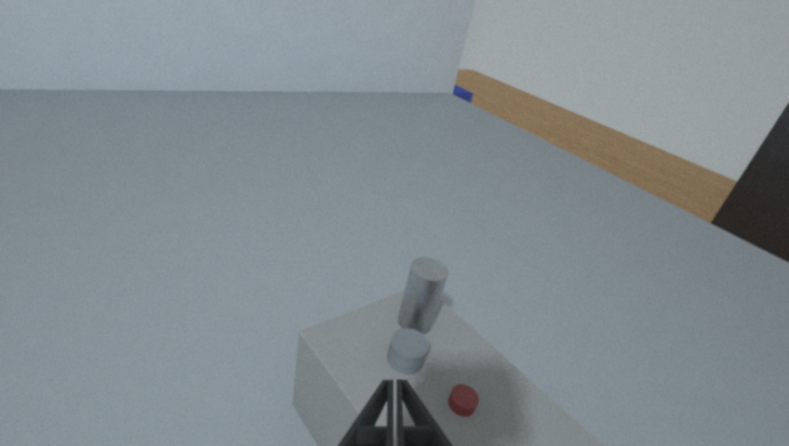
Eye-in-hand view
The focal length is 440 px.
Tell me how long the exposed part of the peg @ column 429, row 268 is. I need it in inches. 1.9
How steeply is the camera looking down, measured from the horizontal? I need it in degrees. 31
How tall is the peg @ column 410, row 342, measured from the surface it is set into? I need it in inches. 0.6
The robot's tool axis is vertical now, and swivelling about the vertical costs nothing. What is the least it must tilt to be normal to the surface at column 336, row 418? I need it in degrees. 90
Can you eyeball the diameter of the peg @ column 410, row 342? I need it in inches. 0.9
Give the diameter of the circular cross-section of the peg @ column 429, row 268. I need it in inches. 1.0
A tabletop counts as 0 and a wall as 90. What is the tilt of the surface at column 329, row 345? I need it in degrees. 0
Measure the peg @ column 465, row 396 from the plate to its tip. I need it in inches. 0.3
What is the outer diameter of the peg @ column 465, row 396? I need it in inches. 0.7
